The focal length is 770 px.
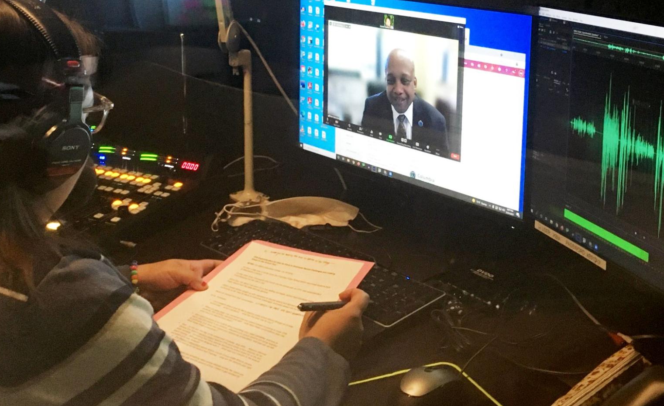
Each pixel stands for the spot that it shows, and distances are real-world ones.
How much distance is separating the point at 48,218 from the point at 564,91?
647 millimetres

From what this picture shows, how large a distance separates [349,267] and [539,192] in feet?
0.93

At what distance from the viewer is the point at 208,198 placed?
4.56 ft

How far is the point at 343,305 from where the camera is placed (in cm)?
100

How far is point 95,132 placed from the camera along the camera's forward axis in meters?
0.95

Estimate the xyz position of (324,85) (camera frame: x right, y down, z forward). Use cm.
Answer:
(-1, -20, 136)

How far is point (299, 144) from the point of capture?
146cm

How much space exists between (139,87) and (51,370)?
2.99 feet

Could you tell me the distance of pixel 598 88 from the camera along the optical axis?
95 centimetres

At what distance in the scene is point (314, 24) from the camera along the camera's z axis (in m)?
1.34

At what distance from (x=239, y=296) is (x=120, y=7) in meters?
0.77

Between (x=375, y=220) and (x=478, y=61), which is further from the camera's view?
(x=375, y=220)

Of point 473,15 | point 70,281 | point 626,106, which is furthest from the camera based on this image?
point 473,15

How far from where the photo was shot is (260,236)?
4.07 feet

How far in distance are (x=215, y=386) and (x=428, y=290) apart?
40cm

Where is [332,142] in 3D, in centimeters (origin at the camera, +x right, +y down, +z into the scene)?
(0, -11, 138)

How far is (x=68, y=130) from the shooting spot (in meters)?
0.79

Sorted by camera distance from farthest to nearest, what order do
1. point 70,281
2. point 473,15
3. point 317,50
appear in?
point 317,50 > point 473,15 > point 70,281

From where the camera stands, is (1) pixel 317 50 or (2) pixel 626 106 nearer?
(2) pixel 626 106

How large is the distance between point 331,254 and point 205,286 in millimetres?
203

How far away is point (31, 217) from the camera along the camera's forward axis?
0.73 meters

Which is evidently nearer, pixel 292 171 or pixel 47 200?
pixel 47 200

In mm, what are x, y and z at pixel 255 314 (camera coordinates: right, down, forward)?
(-99, 144, 993)
